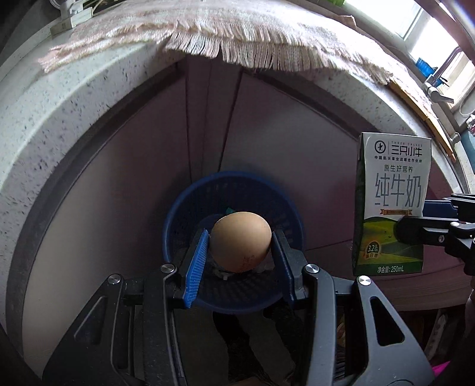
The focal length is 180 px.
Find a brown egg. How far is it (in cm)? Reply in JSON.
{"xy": [241, 242], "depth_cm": 10.1}
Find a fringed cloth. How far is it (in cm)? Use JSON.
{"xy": [226, 33], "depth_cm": 10.7}
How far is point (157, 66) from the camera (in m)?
0.10
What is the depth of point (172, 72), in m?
0.15
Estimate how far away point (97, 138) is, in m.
0.11
